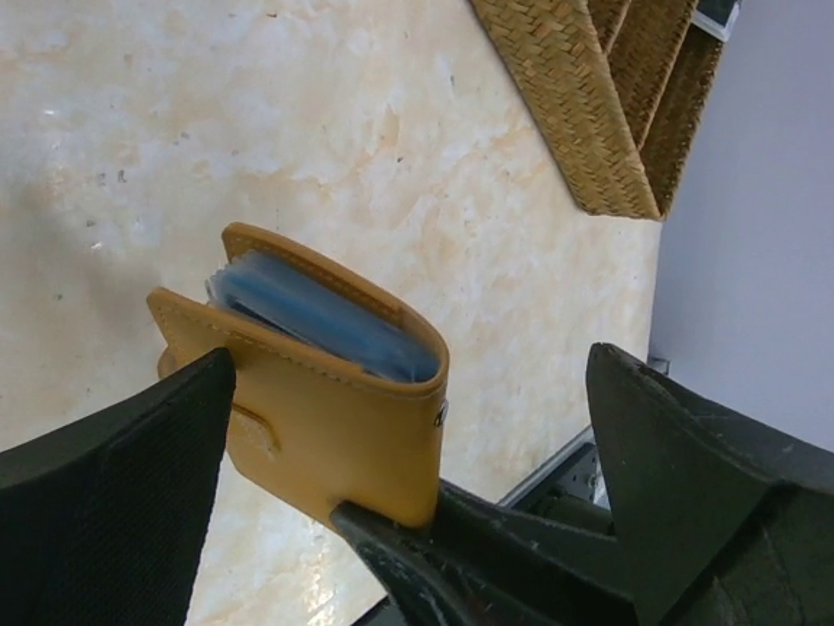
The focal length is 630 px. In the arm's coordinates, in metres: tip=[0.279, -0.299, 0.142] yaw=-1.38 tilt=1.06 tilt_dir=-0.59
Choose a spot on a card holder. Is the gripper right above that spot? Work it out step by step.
Card holder: pixel (333, 441)
Where the gripper would land: (414, 359)
Offset right in the image ≈ -0.005 m
Offset up in the image ≈ -0.027 m
Image right, in the arm's axes = (cos(yaw), sin(yaw)) = (cos(-1.38), sin(-1.38)) = (0.190, -0.982)
Image up, in the arm's axes = (-sin(yaw), cos(yaw)) = (0.982, 0.190)
Move = offset right × image right + offset up × image up = -0.005 × (0.190, -0.982) + (-0.027) × (0.982, 0.190) = (-0.027, 0.000) m
New position = tip + move = (0.279, -0.299) + (-0.027, 0.000) = (0.252, -0.299) m
Length of the move = √((-0.027)² + 0.000²) = 0.027 m
Lined up (within 0.02 m)? 0.027 ≥ 0.02, so no
